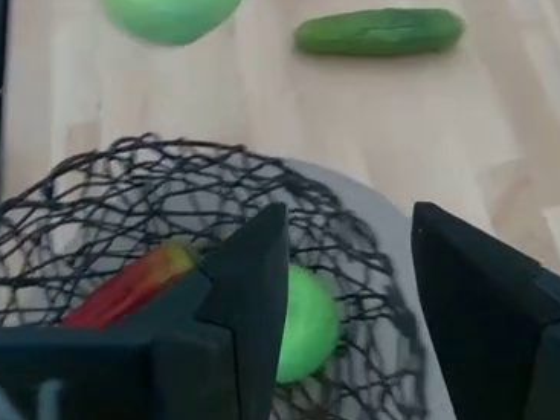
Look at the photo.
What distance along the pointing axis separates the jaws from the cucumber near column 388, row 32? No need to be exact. 38 cm
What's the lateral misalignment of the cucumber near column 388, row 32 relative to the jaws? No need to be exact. right: 8 cm
